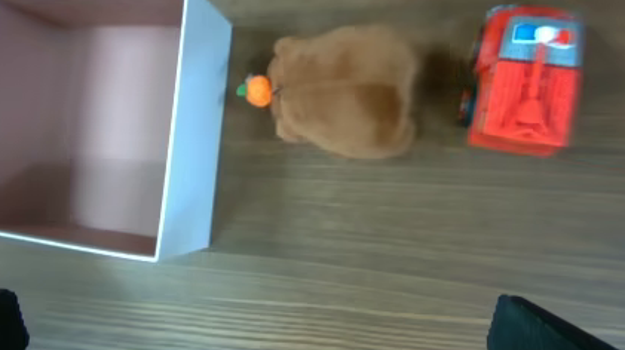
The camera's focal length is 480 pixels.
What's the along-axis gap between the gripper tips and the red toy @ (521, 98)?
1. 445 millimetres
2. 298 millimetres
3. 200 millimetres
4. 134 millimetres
3
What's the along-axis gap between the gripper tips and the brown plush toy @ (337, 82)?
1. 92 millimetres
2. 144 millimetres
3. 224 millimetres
3
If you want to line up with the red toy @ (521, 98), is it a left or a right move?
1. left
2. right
2
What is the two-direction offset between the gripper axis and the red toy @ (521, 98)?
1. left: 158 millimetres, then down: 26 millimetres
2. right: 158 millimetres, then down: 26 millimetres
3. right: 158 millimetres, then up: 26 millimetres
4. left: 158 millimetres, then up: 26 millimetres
2
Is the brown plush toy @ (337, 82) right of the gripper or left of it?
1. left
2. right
2
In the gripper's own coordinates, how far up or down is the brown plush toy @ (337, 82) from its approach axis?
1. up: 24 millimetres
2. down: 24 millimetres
2
